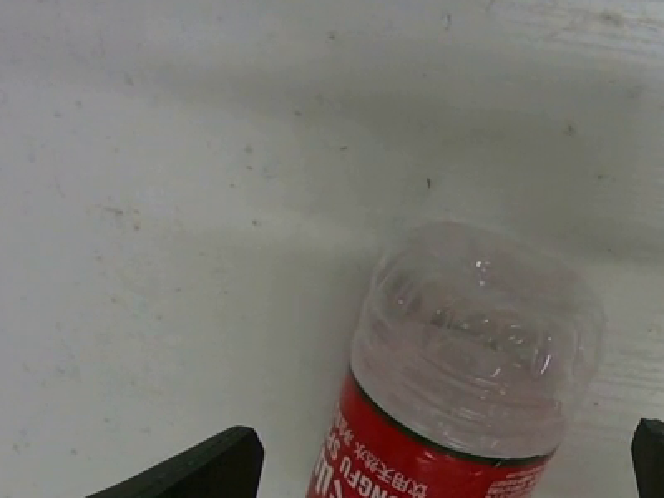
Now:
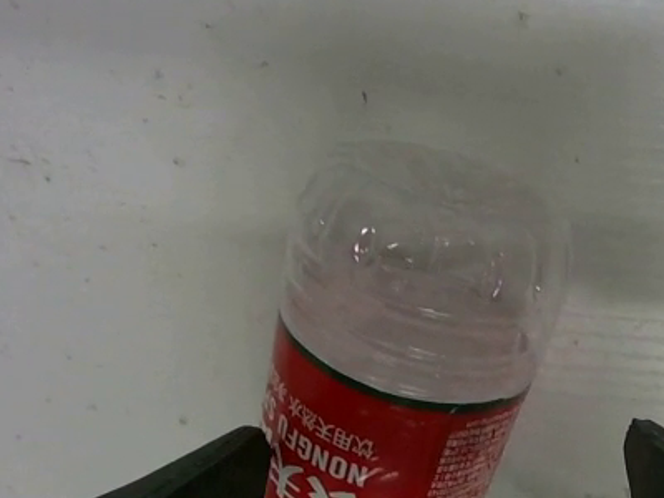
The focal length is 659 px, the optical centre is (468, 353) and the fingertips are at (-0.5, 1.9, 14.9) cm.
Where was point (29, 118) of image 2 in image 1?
[128, 175]
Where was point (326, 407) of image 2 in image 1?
[388, 453]
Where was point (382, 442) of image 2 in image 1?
[434, 487]
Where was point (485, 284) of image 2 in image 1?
[532, 361]
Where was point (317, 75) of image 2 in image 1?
[389, 160]
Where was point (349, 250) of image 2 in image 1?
[416, 321]
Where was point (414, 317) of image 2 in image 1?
[468, 383]
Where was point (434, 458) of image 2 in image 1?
out of view
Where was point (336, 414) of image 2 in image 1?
[396, 460]
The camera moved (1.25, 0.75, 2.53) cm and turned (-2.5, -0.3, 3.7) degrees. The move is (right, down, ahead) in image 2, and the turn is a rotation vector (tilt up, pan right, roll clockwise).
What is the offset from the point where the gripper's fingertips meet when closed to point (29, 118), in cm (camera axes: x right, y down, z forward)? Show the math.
Match in image 1: (128, 175)
Lens distortion: small
With the camera's turn undone = (128, 175) rotated by (2.5, 0.3, -3.7) degrees = (116, 167)
Disparity in x = 116 - 29 = 87 px
Pixels from centre = 116 - 468 = -352 px
Depth = (focal length × move right - pixels from centre × move ahead) / disparity = (659 × 1.25 - (-352) × 2.53) / 87 = (823.75 - (-890.56)) / 87 = 1714.31 / 87 = 19.7 cm
Right of the camera ≈ -13.3 cm
Down from the camera ≈ -7.2 cm
From the fingertips = (right, down, depth) - fingertips = (-13.3, -7.2, 19.7) - (-0.5, 1.9, 14.9) = (-12.8, -9.1, 4.8) cm
Between the fingers? no
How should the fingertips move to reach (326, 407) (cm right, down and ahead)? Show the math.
Match in image 1: (388, 453)
Lens distortion: small
With the camera's turn undone = (388, 453) rotated by (2.5, 0.3, -3.7) degrees = (398, 429)
Disparity in x = 398 - 326 = 72 px
Pixels from centre = 398 - 468 = -70 px
Depth = (focal length × move right - pixels from centre × move ahead) / disparity = (659 × 1.25 - (-70) × 2.53) / 72 = (823.75 - (-177.1)) / 72 = 1000.85 / 72 = 13.9 cm
Right of the camera = (x - centre x) × depth / focal length = (326 - 468) × 13.9 / 659 = -3.0 cm
Down from the camera = (y - centre y) × depth / focal length = (407 - 353) × 13.9 / 659 = 1.1 cm
From the fingertips = (right, down, depth) - fingertips = (-3.0, 1.1, 13.9) - (-0.5, 1.9, 14.9) = (-2.5, -0.8, -1.0) cm
Between the fingers? maybe
